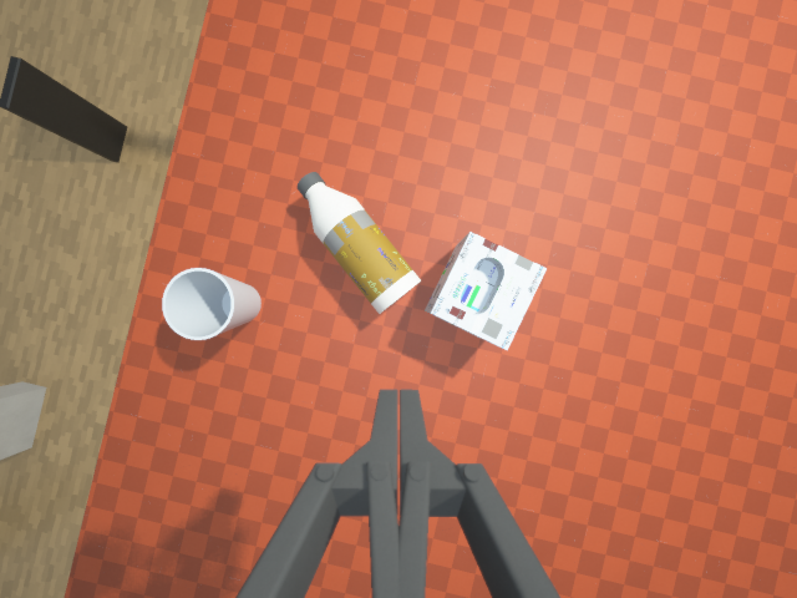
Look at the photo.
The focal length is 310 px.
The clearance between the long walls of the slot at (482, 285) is 3.1cm.
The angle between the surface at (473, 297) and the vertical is 90 deg.
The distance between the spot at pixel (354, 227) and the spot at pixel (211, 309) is 19.7cm.
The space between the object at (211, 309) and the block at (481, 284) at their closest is 19.3cm.
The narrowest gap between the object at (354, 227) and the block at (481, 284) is 2.1cm.
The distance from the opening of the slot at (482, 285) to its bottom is 2.0cm.
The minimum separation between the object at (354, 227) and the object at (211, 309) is 9.9cm.
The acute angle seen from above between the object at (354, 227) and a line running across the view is 51 deg.
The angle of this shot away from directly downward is 1 deg.
